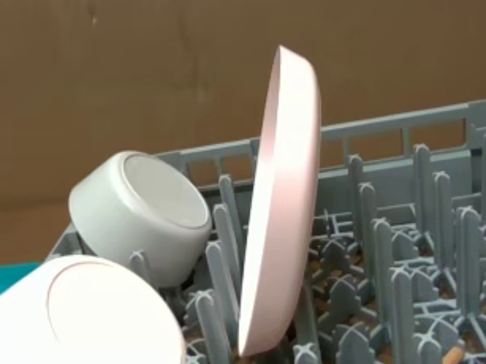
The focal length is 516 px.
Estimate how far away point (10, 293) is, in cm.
26.3
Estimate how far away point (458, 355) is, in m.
0.288
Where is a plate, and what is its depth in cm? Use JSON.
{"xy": [277, 198], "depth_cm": 23.2}
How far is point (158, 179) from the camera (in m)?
0.414
